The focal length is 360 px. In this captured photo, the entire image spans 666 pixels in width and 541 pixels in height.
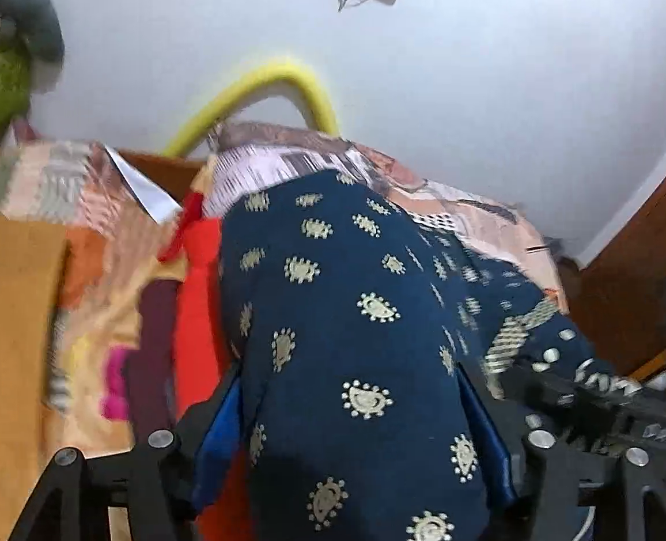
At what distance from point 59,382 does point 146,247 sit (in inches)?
11.19

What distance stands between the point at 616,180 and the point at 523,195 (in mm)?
692

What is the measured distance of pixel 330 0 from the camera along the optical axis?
2.869 feet

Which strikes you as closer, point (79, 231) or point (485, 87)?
point (79, 231)

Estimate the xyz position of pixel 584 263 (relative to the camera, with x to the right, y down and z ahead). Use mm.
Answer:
(1723, -64, 1980)

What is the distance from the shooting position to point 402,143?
1328 mm

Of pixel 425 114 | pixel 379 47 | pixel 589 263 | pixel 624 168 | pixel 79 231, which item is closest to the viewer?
pixel 79 231

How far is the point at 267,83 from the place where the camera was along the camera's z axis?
1058 mm

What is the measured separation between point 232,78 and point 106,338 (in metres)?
1.00

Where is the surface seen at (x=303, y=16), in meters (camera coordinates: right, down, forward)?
(-0.106, -0.808, 0.912)

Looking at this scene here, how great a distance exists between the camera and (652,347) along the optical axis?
1342mm

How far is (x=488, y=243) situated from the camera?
2.042ft

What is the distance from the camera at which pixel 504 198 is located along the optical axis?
159.1 centimetres

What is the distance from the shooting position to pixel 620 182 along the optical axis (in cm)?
152.7

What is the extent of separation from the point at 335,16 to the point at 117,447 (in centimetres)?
120.3

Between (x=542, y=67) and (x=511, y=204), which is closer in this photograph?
(x=542, y=67)

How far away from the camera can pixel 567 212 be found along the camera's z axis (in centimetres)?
169.5
